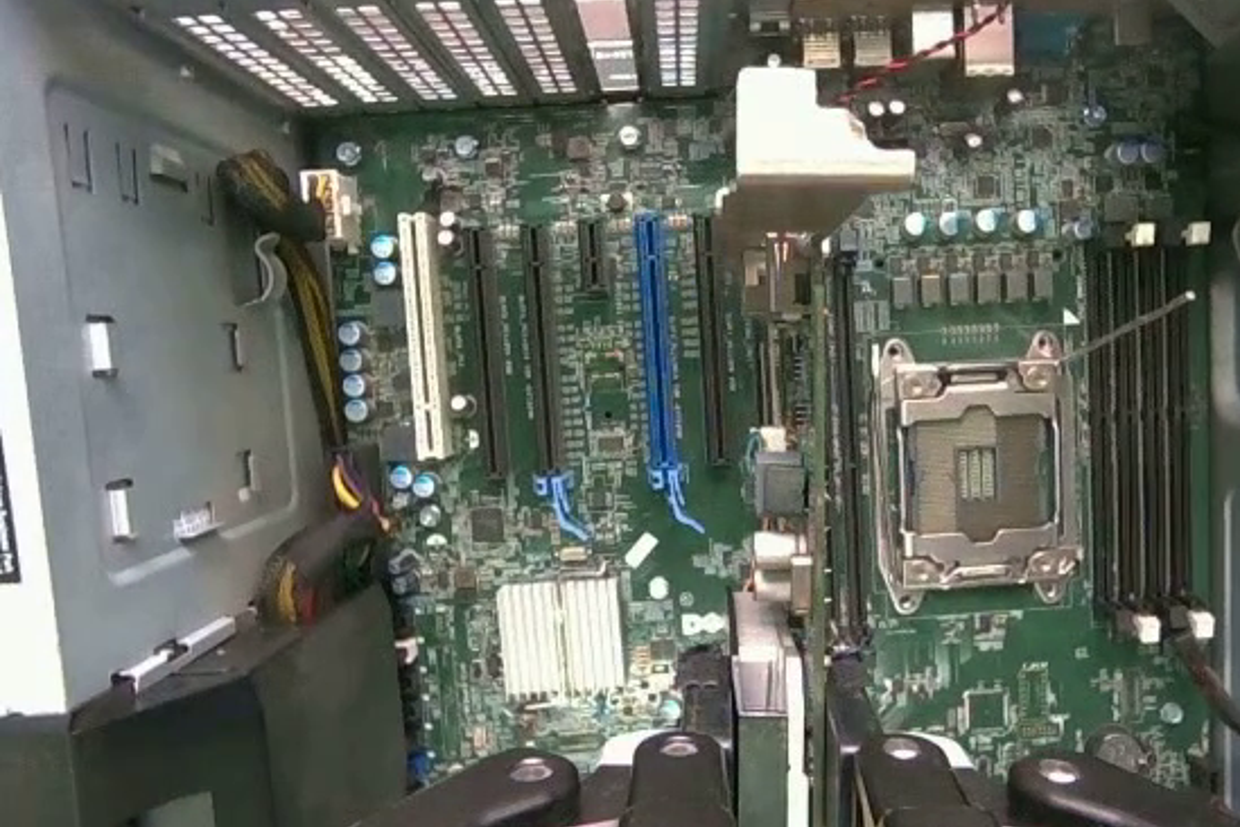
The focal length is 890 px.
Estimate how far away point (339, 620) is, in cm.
26.7
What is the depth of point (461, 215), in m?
0.32
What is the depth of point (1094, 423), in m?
0.33
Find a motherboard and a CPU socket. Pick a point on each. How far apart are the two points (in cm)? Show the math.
Motherboard: pixel (595, 401), depth ~ 32.5 cm
CPU socket: pixel (976, 500), depth ~ 33.1 cm
Gap across the image ~ 14.6 cm
Depth gap = 33.1 - 32.5 = 0.6 cm
Distance = sqrt(gap across the image**2 + depth gap**2) = sqrt(14.6**2 + 0.6**2) = 14.6 cm
